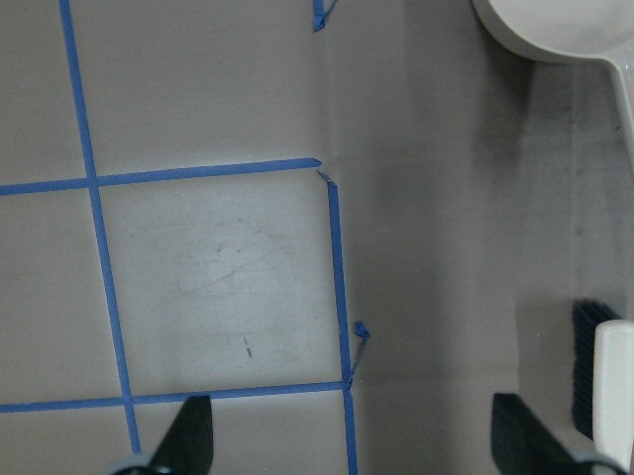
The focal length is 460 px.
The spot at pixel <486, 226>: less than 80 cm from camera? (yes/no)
Yes
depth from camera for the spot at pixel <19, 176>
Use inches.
18.1 in
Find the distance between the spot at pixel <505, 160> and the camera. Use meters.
0.453 m
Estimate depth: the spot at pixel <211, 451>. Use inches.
5.7 in
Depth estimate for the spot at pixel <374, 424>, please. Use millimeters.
502 mm
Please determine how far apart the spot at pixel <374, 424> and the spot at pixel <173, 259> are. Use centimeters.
27.9 cm
